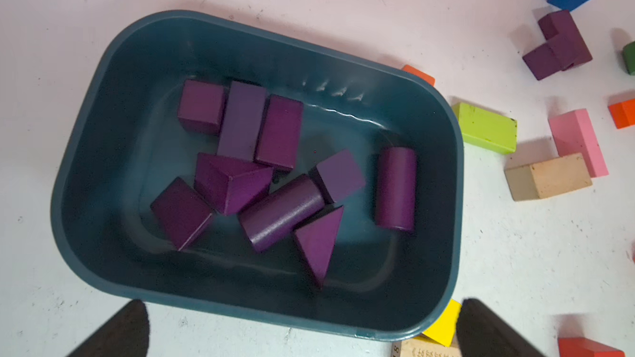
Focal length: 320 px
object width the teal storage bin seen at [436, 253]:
162 millimetres
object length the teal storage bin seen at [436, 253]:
243 millimetres
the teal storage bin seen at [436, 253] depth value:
219 millimetres
